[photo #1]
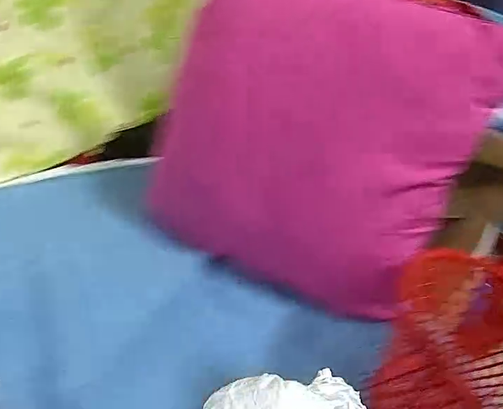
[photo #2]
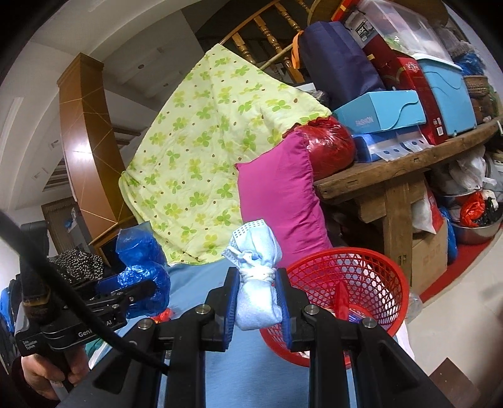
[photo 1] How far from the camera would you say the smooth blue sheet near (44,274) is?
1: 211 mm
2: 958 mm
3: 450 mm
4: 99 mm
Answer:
3
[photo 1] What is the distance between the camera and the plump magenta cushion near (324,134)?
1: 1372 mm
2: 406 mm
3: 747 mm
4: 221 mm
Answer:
2
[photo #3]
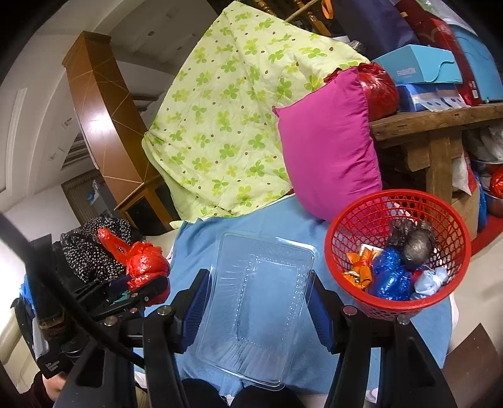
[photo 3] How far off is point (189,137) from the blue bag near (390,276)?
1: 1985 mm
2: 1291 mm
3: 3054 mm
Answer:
2
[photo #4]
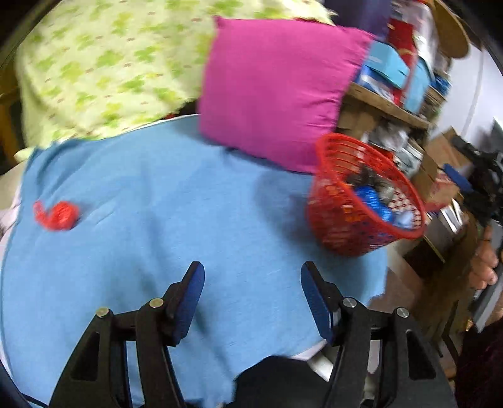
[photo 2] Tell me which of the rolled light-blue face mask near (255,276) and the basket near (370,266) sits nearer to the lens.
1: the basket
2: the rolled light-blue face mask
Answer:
2
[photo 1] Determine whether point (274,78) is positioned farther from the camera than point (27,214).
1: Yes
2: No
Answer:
2
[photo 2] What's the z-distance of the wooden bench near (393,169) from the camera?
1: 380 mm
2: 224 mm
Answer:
1
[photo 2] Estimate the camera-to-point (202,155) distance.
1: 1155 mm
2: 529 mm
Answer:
1
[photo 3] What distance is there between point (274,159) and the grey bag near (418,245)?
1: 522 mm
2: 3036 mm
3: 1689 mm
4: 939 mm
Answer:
4
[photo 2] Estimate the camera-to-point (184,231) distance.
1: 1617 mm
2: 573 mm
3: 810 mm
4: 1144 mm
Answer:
4
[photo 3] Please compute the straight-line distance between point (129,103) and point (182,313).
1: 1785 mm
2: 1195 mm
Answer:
1
